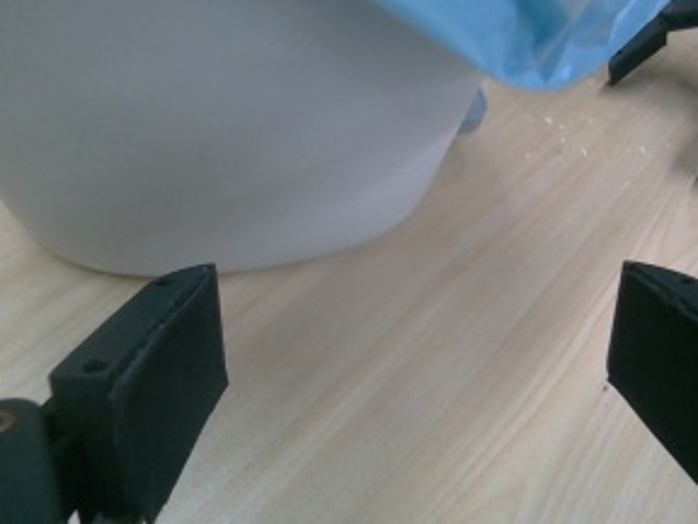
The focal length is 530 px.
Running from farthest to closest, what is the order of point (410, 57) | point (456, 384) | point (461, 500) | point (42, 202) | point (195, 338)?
point (456, 384) > point (461, 500) > point (42, 202) > point (410, 57) > point (195, 338)

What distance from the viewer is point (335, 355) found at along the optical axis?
0.693ft

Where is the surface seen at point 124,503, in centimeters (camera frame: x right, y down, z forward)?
(-2.8, 3.1, 6.7)

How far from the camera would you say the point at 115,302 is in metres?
0.21

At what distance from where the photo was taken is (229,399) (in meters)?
0.20

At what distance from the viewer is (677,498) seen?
204 mm

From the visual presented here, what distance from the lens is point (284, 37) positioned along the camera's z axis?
124mm

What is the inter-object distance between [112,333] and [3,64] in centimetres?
8.4

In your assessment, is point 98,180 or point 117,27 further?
point 98,180

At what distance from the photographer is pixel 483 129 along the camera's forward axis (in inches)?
11.49

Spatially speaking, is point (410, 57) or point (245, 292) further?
point (245, 292)

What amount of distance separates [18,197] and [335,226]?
10.7 cm

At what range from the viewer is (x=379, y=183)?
193 millimetres

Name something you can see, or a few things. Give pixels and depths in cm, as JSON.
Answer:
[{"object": "white bin", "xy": [216, 103], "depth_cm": 13.7}]

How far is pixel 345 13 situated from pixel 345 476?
15.0cm

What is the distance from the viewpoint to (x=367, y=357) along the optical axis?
21.3 cm

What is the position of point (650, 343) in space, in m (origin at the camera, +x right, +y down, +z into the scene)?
(0.049, 0.013, 0.084)
